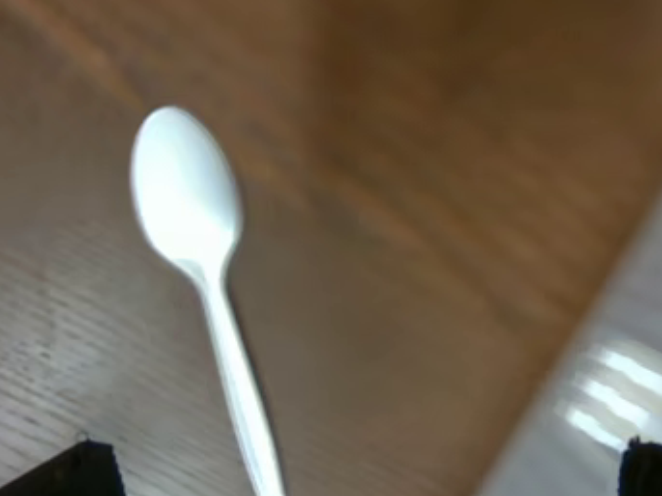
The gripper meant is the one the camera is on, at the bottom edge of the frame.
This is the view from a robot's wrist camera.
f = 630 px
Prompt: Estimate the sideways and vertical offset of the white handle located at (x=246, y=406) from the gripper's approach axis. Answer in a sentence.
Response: It's 4.7 cm to the left and 9.5 cm down.

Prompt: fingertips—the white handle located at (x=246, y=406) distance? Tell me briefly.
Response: 16.9 cm from the fingertips.

